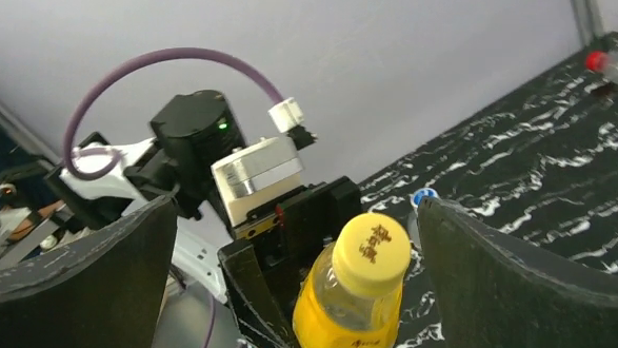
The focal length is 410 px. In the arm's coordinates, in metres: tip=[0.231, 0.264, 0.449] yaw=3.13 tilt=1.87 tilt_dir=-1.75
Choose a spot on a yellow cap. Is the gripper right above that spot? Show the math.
Yellow cap: at (371, 250)
Where the gripper would land: (342, 266)
Error right in the image ≈ 0.013 m
Error up in the image ≈ 0.002 m
Image right, in the arm's axes = (cos(yaw), sin(yaw)) = (cos(3.13), sin(3.13)) = (-1.000, 0.012)
Image up, in the arm's axes = (-sin(yaw), cos(yaw)) = (-0.012, -1.000)
Move = error right · image right + error up · image up = 0.013 · (-1.000, 0.012) + 0.002 · (-0.012, -1.000) = (-0.013, -0.002) m
Target = tip + move = (0.231, 0.264) + (-0.013, -0.002) = (0.218, 0.262) m
Length of the move = √((-0.013)² + (-0.002)²) = 0.013 m
Lined up (within 0.02 m)? 0.013 < 0.02, so yes
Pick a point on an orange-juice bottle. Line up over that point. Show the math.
Orange-juice bottle: at (347, 307)
Where the gripper would land: (342, 266)
Error right in the image ≈ -0.012 m
Error up in the image ≈ 0.006 m (measured parallel to the ground, though from here the point appears below the landing spot)
Image right, in the arm's axes = (cos(yaw), sin(yaw)) = (cos(3.13), sin(3.13)) = (-1.000, 0.012)
Image up, in the arm's axes = (-sin(yaw), cos(yaw)) = (-0.012, -1.000)
Move = error right · image right + error up · image up = -0.012 · (-1.000, 0.012) + 0.006 · (-0.012, -1.000) = (0.012, -0.006) m
Target = tip + move = (0.231, 0.264) + (0.012, -0.006) = (0.243, 0.258) m
Length of the move = √(0.012² + (-0.006)²) = 0.013 m
Lined up to begin with (within 0.02 m)? 0.013 < 0.02, so yes
